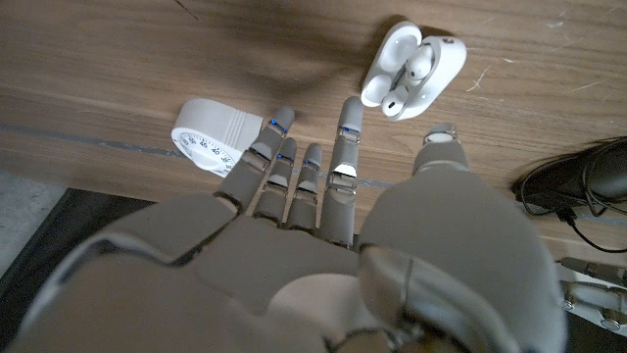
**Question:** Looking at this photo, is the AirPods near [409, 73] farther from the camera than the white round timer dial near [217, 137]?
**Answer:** no

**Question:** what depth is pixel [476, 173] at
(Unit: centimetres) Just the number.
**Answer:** 26.2

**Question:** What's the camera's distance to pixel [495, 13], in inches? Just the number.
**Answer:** 5.0

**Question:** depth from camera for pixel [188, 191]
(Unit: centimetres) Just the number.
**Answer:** 45.5

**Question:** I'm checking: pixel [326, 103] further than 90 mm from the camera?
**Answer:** yes

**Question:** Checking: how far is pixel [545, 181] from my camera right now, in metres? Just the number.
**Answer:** 0.234

